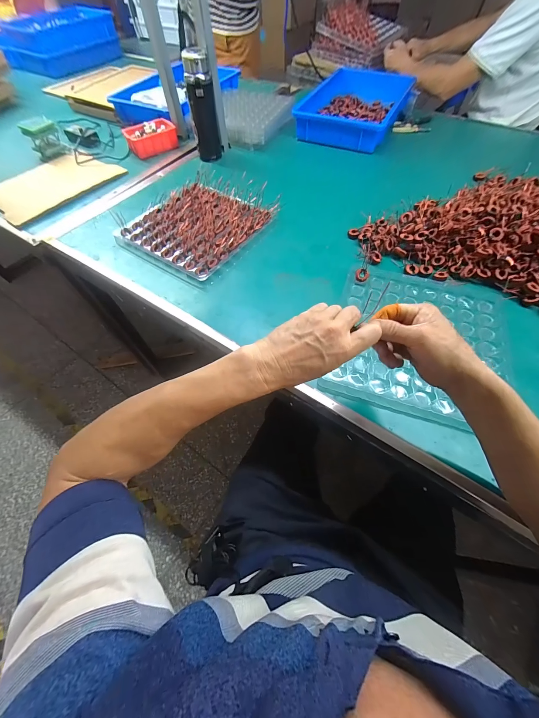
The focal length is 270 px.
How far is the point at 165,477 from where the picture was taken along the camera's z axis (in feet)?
3.38

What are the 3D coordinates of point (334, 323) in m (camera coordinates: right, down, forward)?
(0.066, -0.036, 0.270)

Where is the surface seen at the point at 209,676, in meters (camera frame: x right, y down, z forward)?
(-0.035, 0.186, 0.157)

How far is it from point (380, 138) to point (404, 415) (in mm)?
867

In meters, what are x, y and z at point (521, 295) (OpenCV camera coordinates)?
(0.482, -0.121, 0.511)

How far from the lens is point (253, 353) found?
26.9 cm

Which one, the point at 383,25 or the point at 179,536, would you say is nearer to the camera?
the point at 179,536

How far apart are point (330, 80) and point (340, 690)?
1.49m

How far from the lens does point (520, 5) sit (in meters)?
0.72

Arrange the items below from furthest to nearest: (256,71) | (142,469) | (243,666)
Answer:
(256,71)
(142,469)
(243,666)

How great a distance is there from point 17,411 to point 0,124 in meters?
1.17

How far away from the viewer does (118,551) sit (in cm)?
19.9

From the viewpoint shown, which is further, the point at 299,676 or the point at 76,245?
the point at 76,245

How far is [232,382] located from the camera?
264 millimetres

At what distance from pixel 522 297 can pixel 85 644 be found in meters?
0.74

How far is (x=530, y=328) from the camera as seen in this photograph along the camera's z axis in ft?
1.57

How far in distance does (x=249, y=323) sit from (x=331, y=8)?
1.52 meters

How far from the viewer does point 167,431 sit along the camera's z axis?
0.27 meters

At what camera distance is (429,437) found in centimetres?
38.9

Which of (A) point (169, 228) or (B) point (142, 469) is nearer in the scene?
(B) point (142, 469)

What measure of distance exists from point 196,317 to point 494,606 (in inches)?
48.19

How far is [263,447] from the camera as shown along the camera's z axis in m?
0.62

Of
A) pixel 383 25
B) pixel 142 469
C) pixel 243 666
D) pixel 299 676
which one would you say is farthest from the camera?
pixel 383 25
